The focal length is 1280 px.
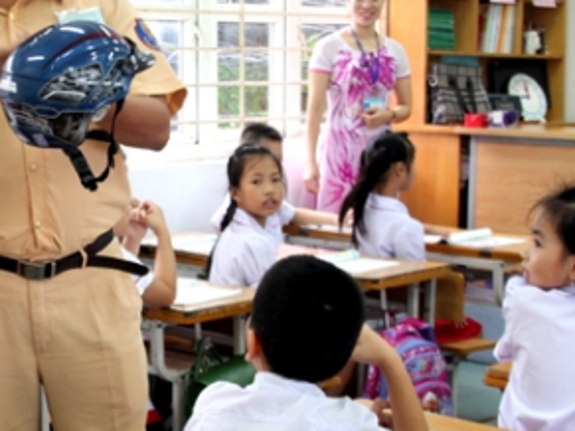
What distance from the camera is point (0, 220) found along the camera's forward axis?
2228 millimetres

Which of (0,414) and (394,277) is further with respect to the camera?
(394,277)

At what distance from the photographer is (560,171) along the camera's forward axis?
22.6 ft

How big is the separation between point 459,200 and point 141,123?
529cm

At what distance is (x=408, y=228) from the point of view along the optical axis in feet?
16.0

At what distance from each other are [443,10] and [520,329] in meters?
4.88

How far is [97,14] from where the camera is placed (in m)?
2.10

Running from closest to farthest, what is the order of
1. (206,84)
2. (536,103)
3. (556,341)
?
(556,341), (206,84), (536,103)

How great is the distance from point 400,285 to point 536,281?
1599 millimetres

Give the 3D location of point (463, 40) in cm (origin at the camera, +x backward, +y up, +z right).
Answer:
(-768, 102, 102)

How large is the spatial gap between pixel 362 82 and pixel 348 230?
4.52ft

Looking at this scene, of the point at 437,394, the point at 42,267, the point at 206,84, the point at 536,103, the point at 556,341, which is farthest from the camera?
the point at 536,103

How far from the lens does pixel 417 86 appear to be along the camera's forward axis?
7426 millimetres

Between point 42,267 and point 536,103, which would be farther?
point 536,103

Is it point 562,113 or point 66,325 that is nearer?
point 66,325

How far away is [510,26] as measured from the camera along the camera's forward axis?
7.91 meters

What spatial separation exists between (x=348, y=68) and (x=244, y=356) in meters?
3.06

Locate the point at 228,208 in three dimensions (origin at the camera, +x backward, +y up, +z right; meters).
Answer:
(-4.67, 0.03, -0.22)

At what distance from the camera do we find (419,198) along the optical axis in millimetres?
7565

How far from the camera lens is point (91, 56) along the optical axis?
1879mm

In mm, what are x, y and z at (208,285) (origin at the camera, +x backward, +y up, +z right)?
(-4112, -225, -254)

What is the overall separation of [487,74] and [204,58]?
2098 mm

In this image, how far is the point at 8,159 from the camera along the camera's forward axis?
2.23 meters
